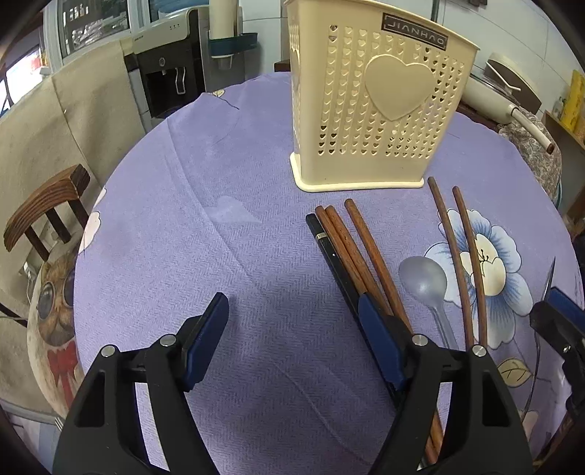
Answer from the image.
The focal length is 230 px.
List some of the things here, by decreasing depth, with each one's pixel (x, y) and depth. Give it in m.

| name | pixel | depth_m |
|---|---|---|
| brown wooden chopstick | [346, 259] | 0.141 |
| gray spoon | [422, 277] | 0.139 |
| brown wooden chopstick | [361, 266] | 0.138 |
| brown wooden chopstick | [460, 272] | 0.137 |
| black chopstick | [349, 292] | 0.129 |
| beige plastic basket | [377, 87] | 0.115 |

